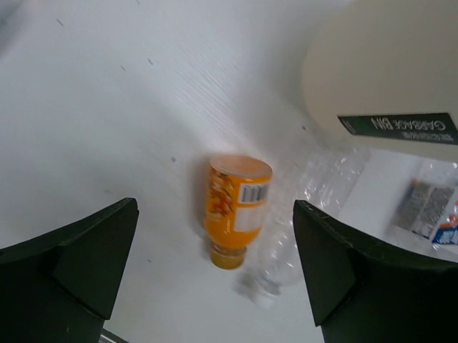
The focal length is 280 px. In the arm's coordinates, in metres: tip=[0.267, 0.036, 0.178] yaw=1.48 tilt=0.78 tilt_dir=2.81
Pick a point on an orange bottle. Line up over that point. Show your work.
Orange bottle: pixel (239, 178)
Going straight down, the gripper lands at: (184, 168)
Gap right in the picture ≈ 0.043 m
Gap up in the picture ≈ -0.001 m
Picture right, in the arm's axes = (cos(yaw), sin(yaw)) = (cos(1.48), sin(1.48)) = (0.091, 0.996)
Picture up, in the arm's axes = (-sin(yaw), cos(yaw)) = (-0.996, 0.091)
Move = gap right * picture right + gap up * picture up = 0.043 * (0.091, 0.996) + (-0.001) * (-0.996, 0.091) = (0.005, 0.043) m
Target = tip + move = (0.267, 0.036) + (0.005, 0.043) = (0.272, 0.079) m
Length of the move = sqrt(0.005^2 + 0.043^2) = 0.043 m
Lined up already (within 0.02 m)? 0.043 >= 0.02, so no
